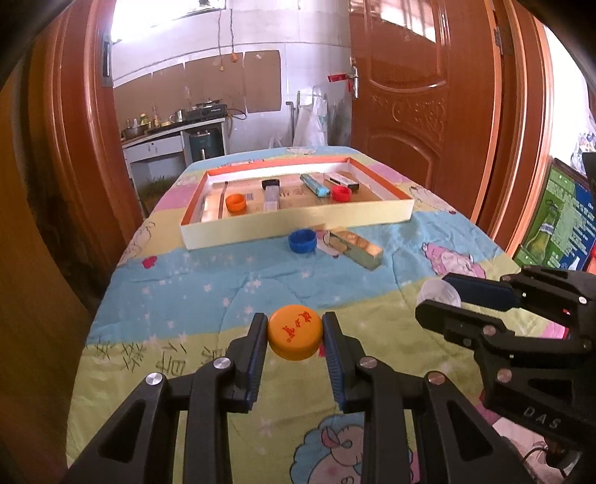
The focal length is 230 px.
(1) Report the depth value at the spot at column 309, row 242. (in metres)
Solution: 0.235 metres.
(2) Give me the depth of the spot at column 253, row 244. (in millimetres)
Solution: 257 millimetres.
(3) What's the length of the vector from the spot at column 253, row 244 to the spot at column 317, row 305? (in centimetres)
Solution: 11.1 centimetres.
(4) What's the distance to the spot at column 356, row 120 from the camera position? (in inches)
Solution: 40.0 inches.
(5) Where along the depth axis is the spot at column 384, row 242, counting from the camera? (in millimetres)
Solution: 250 millimetres.
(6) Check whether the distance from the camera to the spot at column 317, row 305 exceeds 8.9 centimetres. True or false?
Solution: True.
